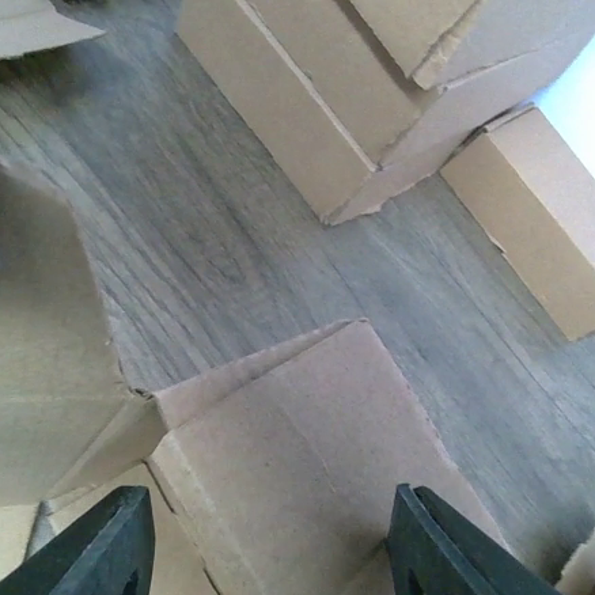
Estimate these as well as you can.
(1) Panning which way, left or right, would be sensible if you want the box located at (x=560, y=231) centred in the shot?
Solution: right
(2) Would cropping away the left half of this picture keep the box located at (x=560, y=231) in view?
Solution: yes
